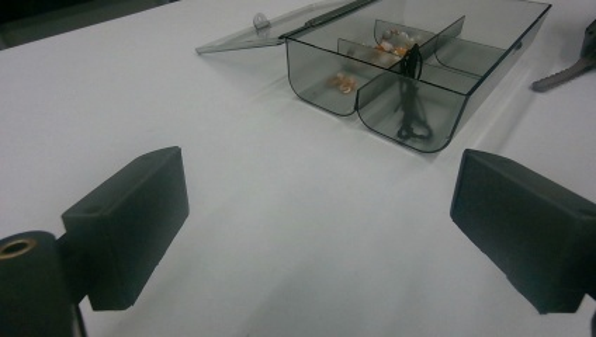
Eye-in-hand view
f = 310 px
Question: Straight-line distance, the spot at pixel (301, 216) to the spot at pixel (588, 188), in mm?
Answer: Best guess: 154mm.

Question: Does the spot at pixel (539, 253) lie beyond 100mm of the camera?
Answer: Nope.

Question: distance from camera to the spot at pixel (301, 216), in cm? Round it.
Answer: 15cm or so.

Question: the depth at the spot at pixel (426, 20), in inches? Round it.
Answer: Looks like 12in.

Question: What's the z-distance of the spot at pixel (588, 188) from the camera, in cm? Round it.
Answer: I'd say 16cm.

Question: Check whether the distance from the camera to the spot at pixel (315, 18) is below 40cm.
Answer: Yep.

